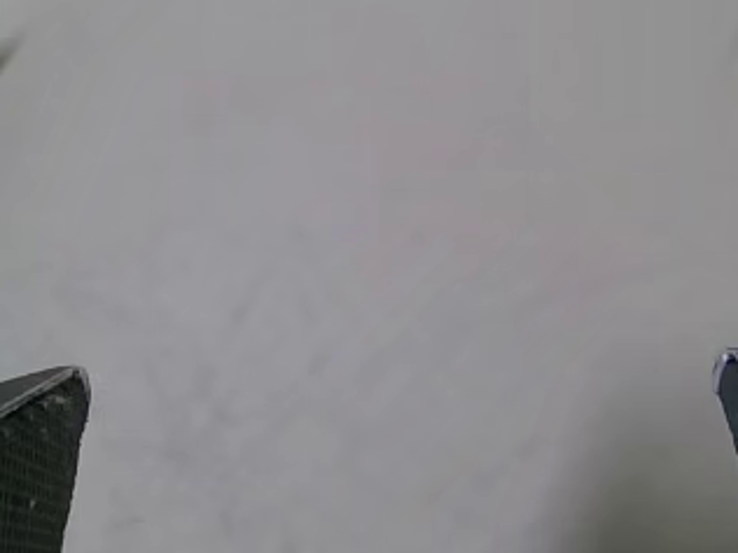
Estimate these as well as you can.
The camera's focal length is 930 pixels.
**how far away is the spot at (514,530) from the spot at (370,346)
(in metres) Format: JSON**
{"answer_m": 0.045}

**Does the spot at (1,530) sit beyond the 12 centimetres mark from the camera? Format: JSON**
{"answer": false}

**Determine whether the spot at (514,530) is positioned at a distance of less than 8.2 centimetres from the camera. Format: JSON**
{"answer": false}

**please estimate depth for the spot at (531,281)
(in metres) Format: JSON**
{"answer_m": 0.140}

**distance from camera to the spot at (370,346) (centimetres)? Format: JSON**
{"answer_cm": 15.2}

